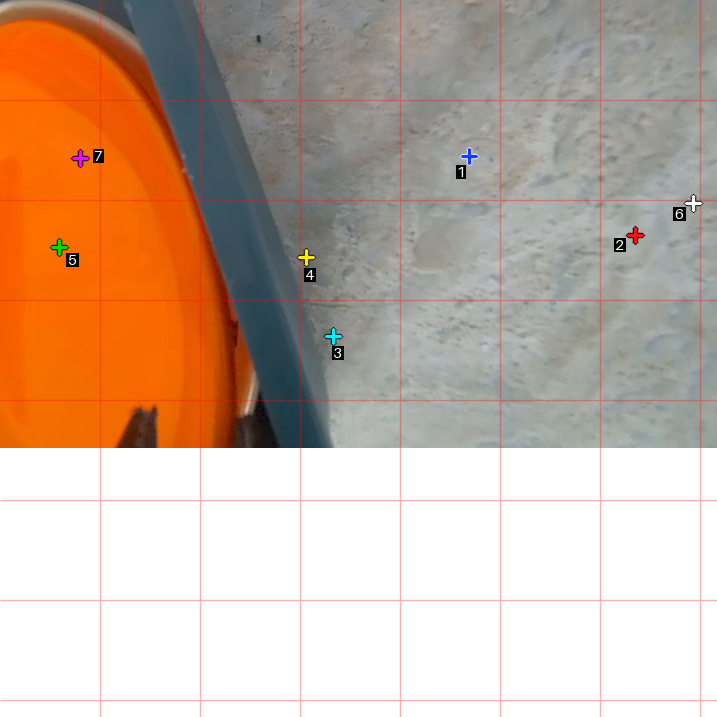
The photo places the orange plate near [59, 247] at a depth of 11.6 cm.
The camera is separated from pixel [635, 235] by 15.2 cm.
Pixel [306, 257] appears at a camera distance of 15.9 cm.
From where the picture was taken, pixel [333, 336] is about 16.2 cm away.
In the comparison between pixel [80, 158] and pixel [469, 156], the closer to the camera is pixel [80, 158].
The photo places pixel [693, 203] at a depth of 14.9 cm.
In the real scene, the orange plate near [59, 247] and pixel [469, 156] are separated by 11.0 cm, point to point.
